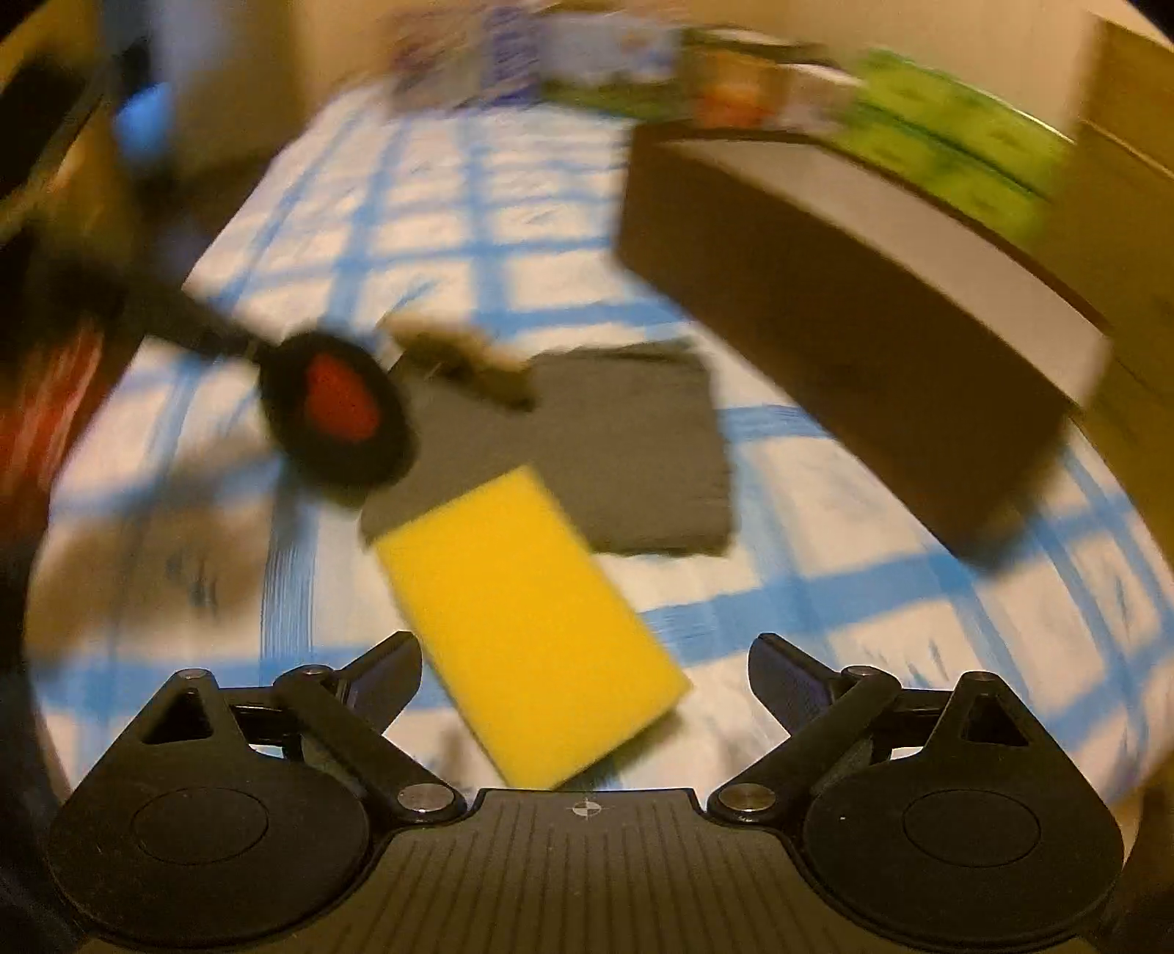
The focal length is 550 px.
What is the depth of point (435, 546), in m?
0.20
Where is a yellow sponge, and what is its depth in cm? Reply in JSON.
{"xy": [540, 654], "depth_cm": 17.4}
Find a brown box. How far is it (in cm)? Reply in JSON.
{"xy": [907, 326], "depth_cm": 23.1}
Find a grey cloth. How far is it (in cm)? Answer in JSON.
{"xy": [621, 435], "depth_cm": 27.8}
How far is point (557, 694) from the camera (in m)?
0.17
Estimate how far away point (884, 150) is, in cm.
47.2
